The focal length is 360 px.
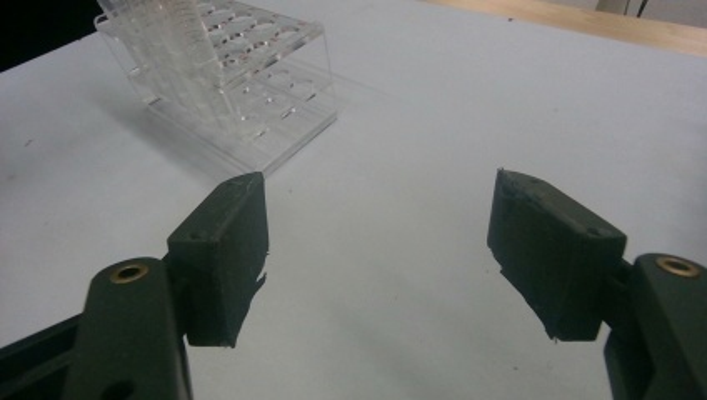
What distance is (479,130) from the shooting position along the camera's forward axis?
0.26 m

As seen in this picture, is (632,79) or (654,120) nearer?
(654,120)

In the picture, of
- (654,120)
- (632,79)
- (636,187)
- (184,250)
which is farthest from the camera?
(632,79)

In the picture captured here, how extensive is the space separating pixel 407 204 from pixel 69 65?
1.271 feet

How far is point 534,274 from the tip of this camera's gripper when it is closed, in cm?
4.5

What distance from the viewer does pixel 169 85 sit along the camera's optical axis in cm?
26.1

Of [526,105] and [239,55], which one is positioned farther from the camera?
[526,105]

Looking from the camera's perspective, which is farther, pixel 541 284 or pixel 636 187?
pixel 636 187

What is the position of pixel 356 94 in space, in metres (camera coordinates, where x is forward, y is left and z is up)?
(0.297, -0.002, 0.087)

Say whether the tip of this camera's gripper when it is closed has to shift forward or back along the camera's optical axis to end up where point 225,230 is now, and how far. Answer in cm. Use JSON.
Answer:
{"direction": "back", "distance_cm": 3.8}

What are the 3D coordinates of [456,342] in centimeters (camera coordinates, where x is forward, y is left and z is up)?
(16.7, -4.7, -6.6)

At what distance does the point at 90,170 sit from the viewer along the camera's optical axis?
26.6 cm

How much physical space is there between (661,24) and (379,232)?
0.39 m

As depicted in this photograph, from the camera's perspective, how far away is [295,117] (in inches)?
10.93

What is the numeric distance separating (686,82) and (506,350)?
10.19 inches

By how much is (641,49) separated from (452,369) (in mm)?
313

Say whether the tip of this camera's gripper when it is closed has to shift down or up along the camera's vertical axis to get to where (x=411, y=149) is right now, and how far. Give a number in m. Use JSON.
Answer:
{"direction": "up", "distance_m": 0.041}

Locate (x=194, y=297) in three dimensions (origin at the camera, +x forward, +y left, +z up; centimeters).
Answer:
(7.3, 3.2, -2.0)

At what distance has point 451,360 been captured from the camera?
16.2cm

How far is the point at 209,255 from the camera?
7.0 centimetres

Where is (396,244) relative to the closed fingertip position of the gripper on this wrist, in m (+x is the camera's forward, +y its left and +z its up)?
(0.091, -0.015, -0.018)

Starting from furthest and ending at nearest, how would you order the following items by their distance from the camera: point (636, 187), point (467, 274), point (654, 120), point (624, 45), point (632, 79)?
1. point (624, 45)
2. point (632, 79)
3. point (654, 120)
4. point (636, 187)
5. point (467, 274)

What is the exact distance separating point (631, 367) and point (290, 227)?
0.18m

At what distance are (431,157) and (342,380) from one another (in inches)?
5.84

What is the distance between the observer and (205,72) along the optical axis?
207mm

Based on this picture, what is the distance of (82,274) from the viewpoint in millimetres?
208

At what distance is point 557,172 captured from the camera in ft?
0.74
